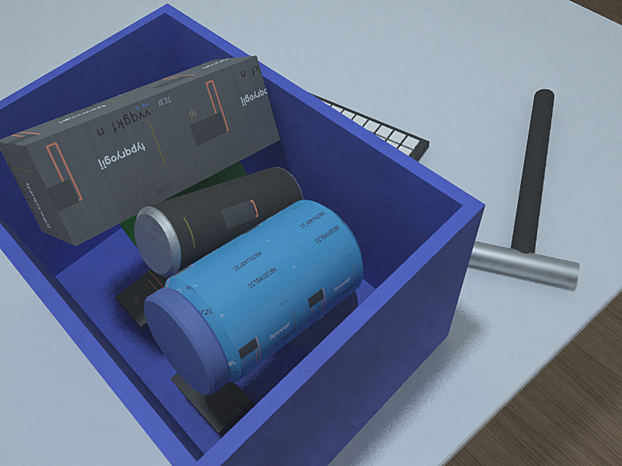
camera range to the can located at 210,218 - 15.8 inches.
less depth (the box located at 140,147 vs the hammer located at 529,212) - The box.
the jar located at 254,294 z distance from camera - 13.7 inches.
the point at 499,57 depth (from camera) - 31.7 inches.
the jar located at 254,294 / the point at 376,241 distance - 8.2 inches.
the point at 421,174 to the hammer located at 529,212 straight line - 10.3 inches.
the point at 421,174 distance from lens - 16.2 inches.
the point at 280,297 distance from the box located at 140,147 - 6.5 inches.
